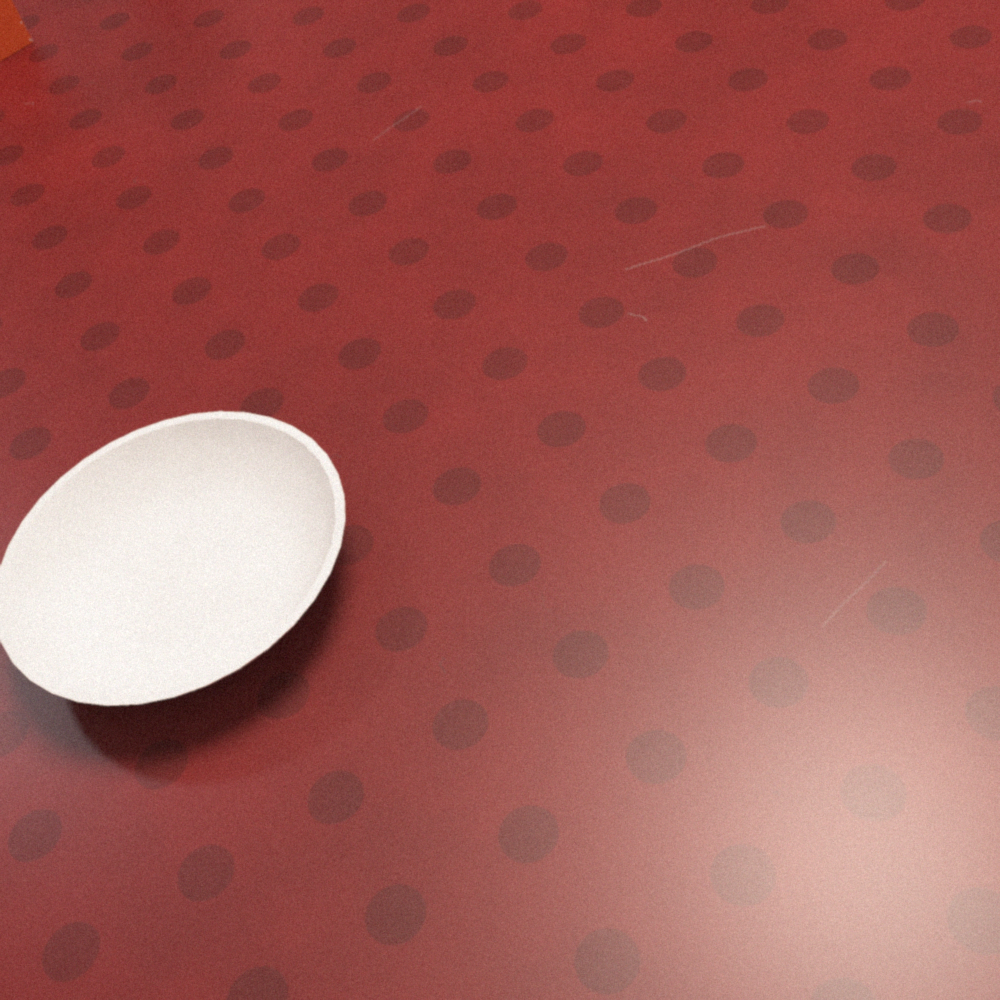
- the bowl near (170, 558) depth value: 43.0 cm
- distance camera to the spot at (77, 620): 41.8 cm
- line length the bowl near (170, 558) to the spot at (546, 360): 14.5 cm
- depth to the spot at (129, 654): 40.7 cm
